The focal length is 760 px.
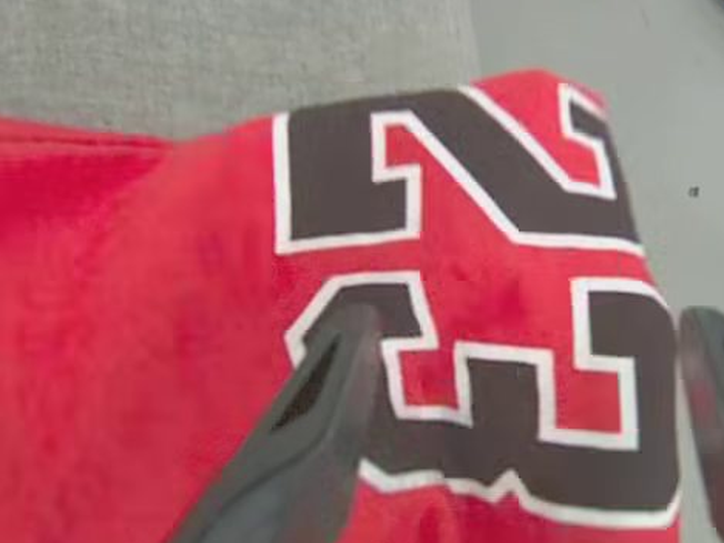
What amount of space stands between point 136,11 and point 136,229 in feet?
0.184

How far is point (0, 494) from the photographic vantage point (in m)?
0.154

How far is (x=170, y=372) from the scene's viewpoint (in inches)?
6.19

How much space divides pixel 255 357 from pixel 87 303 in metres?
0.035

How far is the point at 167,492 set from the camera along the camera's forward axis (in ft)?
0.513

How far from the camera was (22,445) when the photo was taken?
0.156 meters

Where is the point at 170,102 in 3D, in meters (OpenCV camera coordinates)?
(-0.042, -0.038, 0.183)

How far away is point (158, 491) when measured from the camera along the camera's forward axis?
15.6 cm

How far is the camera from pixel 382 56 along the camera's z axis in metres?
0.206

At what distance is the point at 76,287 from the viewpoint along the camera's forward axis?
0.529 feet

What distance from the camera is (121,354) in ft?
0.522

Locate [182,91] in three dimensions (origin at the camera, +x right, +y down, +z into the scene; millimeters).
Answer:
(-40, -41, 184)
